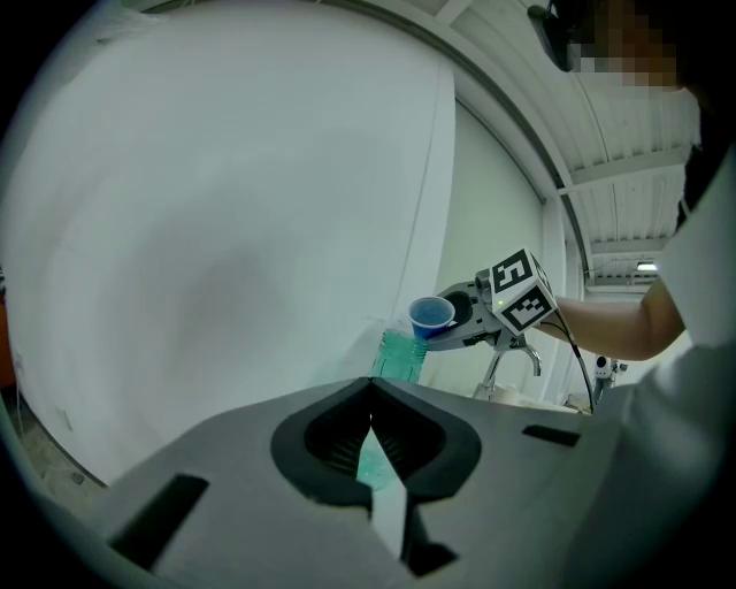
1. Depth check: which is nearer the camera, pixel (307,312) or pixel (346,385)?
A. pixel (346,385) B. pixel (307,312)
A
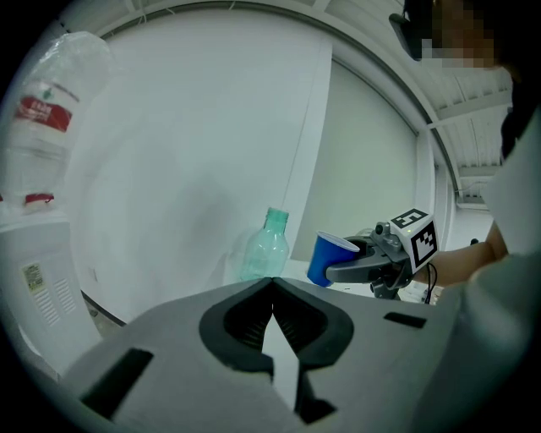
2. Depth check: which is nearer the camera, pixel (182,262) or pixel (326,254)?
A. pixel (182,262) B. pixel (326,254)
B
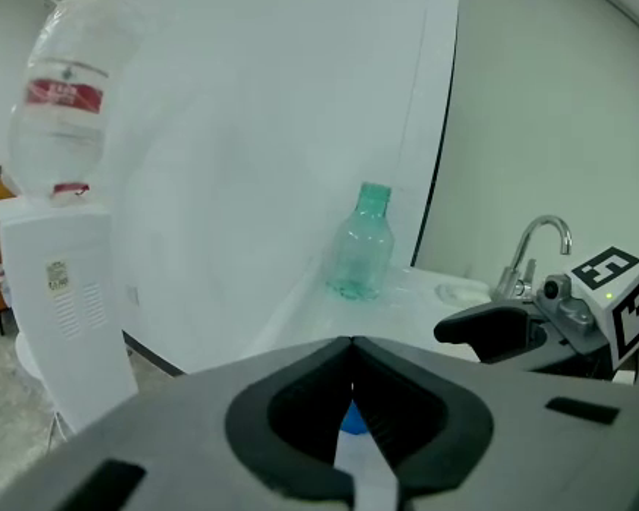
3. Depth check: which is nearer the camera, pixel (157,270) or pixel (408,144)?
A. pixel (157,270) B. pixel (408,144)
B
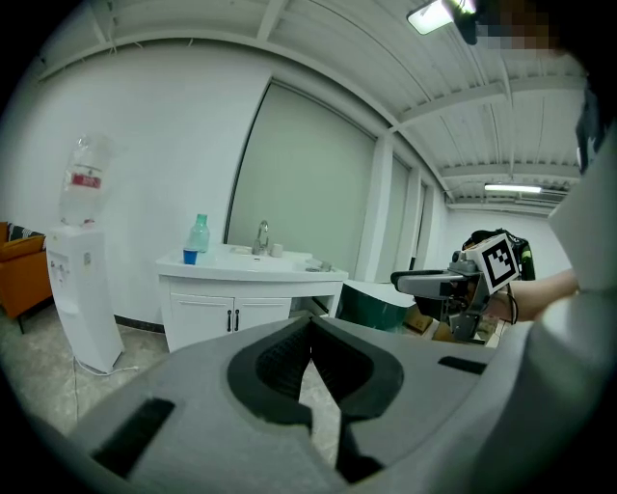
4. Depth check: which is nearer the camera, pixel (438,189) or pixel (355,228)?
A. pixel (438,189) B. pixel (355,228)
B
